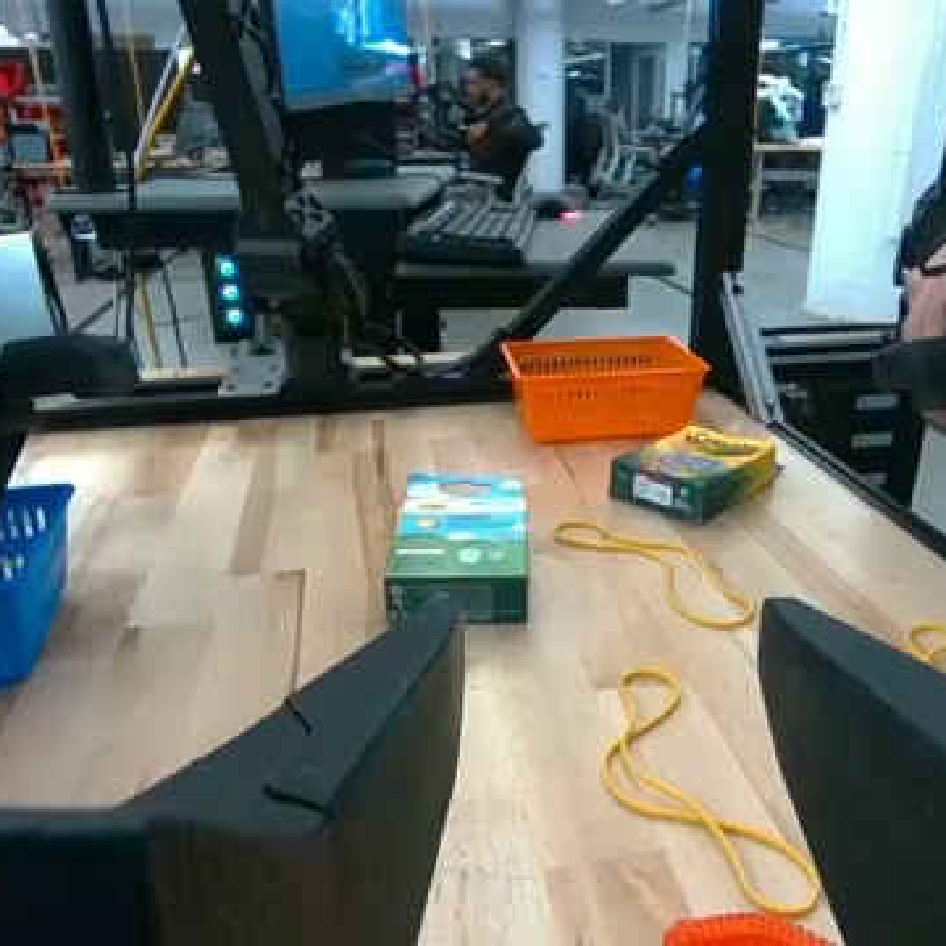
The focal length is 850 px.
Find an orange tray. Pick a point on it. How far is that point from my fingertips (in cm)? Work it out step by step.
Where the fingertips would meet: at (619, 630), depth ≈ 11.0 cm
Orange tray: at (605, 390), depth ≈ 66.7 cm
Ahead = object depth − fingertip depth = 66.7 − 11.0 = 55.7 cm
Right of the fingertips ≈ 4.1 cm
Down from the fingertips ≈ -9.0 cm
Straight-line distance = √(ahead² + right² + down²) = √(55.7² + 4.1² + (-9.0)²) = 56.6 cm
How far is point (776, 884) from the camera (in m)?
0.285
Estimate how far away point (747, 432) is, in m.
0.702
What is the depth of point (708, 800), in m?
0.321
